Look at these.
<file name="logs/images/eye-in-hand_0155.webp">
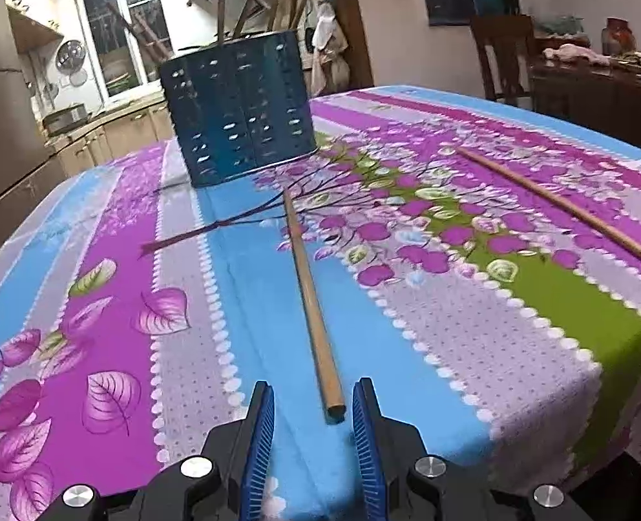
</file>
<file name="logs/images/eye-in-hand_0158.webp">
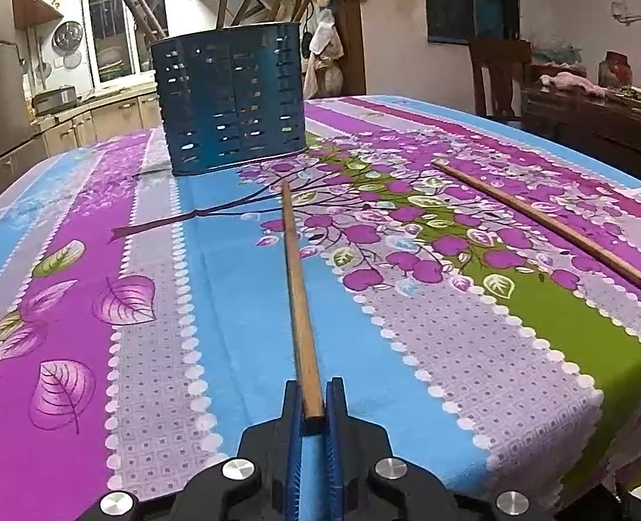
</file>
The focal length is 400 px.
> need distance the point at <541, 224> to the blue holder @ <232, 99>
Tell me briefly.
Best guess: 11.5 in.
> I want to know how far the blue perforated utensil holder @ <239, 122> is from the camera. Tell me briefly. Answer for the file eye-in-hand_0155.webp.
Depth: 15.1 in.
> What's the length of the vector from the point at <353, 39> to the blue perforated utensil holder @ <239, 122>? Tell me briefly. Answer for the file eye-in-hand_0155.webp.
About 55.4 in.
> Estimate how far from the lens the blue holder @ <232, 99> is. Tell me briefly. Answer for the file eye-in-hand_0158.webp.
Maybe 14.1 in.
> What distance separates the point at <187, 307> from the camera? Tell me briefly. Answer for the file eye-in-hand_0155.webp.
Roughly 8.6 in from the viewpoint.
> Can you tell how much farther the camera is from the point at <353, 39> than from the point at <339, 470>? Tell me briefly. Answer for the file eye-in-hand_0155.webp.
That's about 55.0 in.
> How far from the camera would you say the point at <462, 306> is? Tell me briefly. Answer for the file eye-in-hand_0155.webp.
I'd estimate 7.1 in.
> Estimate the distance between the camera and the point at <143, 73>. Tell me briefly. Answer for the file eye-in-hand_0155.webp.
Looks like 121.5 in.
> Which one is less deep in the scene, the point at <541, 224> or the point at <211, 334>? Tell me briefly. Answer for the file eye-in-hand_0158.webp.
That would be the point at <211, 334>.
